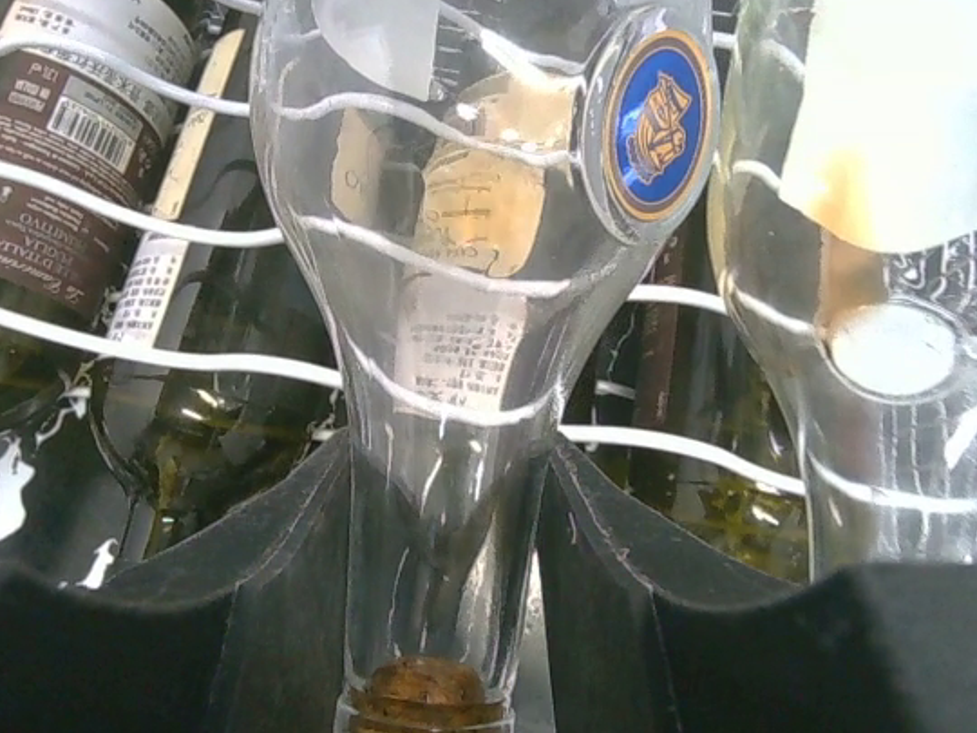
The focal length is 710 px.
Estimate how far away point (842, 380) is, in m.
0.15
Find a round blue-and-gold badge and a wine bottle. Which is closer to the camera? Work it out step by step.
Round blue-and-gold badge: at (659, 109), depth ≈ 11.1 cm
Wine bottle: at (702, 390), depth ≈ 22.0 cm
Comparison: 11.1 < 22.0
Answer: round blue-and-gold badge
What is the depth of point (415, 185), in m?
0.11
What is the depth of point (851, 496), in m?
0.15
